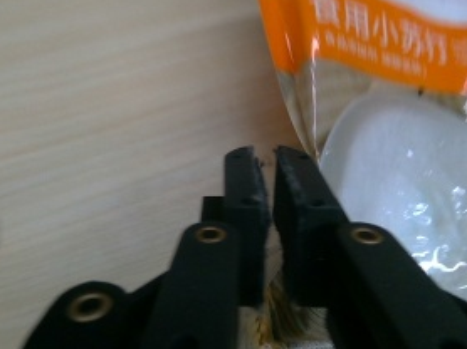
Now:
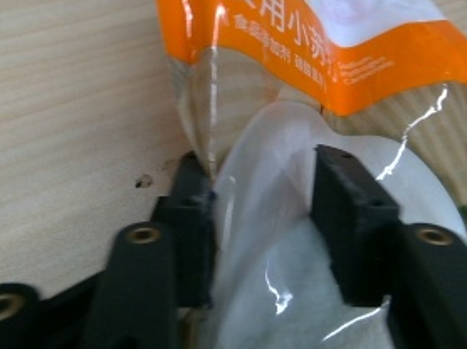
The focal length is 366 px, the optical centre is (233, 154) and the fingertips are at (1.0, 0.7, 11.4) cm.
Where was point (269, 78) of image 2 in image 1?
[358, 75]
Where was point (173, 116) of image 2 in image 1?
[285, 110]
